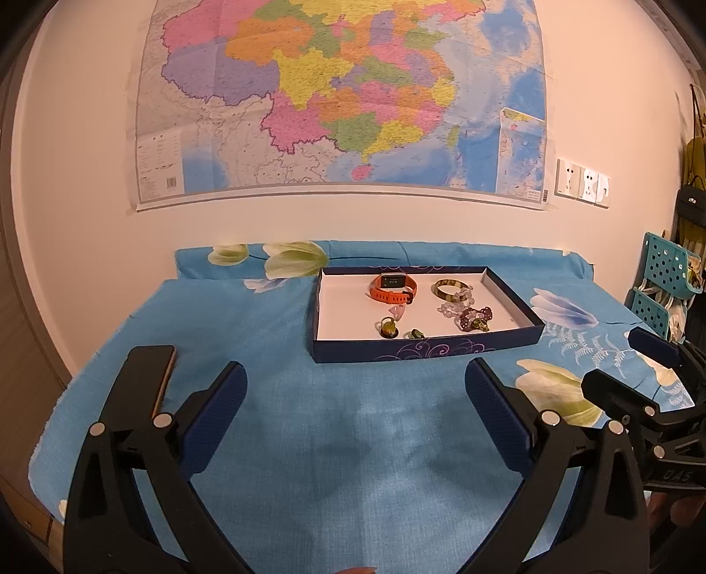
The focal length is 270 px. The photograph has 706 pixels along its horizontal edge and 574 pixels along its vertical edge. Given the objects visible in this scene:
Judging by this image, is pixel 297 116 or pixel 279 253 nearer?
pixel 297 116

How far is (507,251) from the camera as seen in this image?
0.53m

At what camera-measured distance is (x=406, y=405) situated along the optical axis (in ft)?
0.77

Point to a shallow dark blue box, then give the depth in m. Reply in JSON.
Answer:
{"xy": [424, 349], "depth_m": 0.288}

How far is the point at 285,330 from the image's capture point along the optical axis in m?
0.34

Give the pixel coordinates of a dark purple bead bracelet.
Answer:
(475, 319)

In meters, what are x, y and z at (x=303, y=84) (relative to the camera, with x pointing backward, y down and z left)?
(-0.382, -0.356, 0.091)

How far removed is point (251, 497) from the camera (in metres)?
0.14

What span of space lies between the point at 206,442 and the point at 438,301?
0.38m

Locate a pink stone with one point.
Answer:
(399, 312)

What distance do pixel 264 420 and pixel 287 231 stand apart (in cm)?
37.0

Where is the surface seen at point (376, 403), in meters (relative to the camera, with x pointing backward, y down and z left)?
(-0.239, 0.112, -0.020)

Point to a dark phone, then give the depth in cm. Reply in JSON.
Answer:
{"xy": [161, 375], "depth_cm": 23.1}

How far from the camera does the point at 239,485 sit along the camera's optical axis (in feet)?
0.50

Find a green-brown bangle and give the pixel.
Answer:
(449,289)

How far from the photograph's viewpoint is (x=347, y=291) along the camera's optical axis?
0.42 m

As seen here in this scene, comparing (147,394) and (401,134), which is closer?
(147,394)

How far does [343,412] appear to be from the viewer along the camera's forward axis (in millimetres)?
229

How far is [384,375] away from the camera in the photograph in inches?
10.73

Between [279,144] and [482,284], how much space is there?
17.55 inches

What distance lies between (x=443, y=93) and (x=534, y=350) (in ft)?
1.50

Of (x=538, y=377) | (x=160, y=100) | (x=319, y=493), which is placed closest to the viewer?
(x=319, y=493)

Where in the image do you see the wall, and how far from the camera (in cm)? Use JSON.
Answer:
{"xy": [339, 222], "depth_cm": 50.3}
